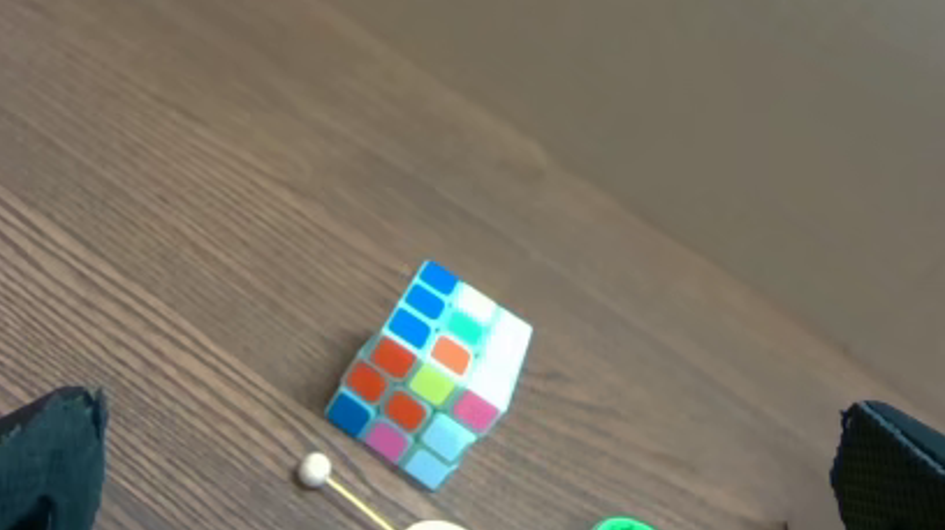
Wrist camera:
How far back from the lens is the coloured puzzle cube located at <429, 383>? Report lengths in mm.
=> 284
Compute the lateral displacement of the coloured puzzle cube located at <429, 383> from the center of the fingertips. Report lengths in mm. Use signs: + is right.
=> -17
